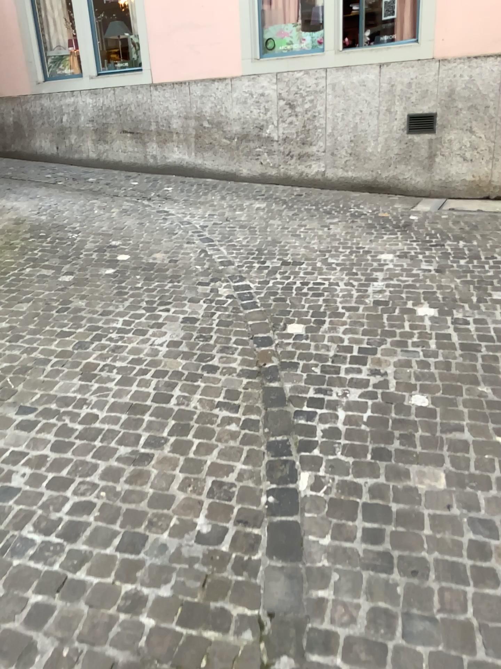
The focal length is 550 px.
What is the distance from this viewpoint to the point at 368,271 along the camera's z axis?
395 cm

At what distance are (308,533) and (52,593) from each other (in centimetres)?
82

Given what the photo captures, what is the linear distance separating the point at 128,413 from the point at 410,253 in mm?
2662

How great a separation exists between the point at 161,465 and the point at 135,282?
2.00 metres

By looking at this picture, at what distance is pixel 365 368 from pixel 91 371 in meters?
1.40

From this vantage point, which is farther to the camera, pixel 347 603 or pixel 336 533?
pixel 336 533

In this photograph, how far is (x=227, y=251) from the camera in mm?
4477

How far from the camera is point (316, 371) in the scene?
2.78 m

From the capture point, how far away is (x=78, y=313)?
3475mm

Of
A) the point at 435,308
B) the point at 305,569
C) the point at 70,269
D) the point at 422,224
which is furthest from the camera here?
the point at 422,224

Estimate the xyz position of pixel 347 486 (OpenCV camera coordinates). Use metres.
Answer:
(0.36, 0.58, 2.04)

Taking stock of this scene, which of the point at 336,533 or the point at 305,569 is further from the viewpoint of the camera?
the point at 336,533

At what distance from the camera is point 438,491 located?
1.98 meters

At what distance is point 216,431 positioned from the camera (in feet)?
7.80

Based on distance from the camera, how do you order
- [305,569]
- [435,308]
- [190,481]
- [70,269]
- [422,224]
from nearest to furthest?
[305,569]
[190,481]
[435,308]
[70,269]
[422,224]

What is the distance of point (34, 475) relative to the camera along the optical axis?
2.14m

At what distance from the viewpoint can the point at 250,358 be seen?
115 inches

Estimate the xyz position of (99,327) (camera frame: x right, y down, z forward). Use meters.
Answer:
(-0.90, 0.00, 3.30)

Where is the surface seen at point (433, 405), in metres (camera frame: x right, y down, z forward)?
(0.82, 0.35, 2.46)

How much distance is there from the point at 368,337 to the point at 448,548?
4.76ft

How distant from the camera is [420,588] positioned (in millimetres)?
1636

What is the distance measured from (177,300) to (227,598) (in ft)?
7.35

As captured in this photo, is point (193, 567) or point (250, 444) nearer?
point (193, 567)
